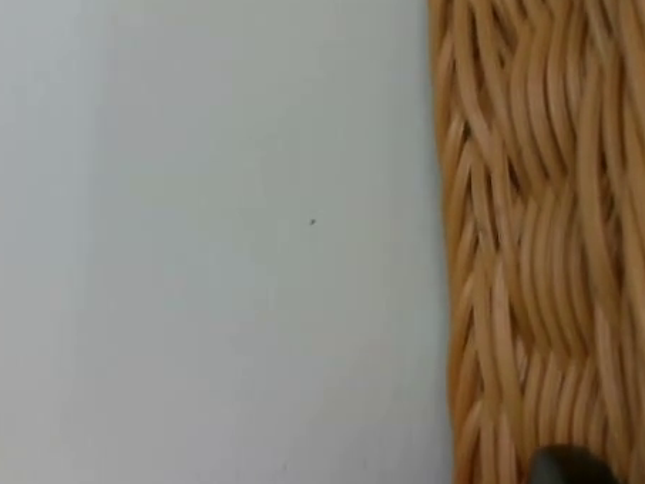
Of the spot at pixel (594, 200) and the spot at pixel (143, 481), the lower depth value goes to the spot at pixel (594, 200).
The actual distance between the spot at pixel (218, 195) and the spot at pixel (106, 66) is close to 1.2 inches.
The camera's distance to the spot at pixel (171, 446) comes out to 6.3 inches.
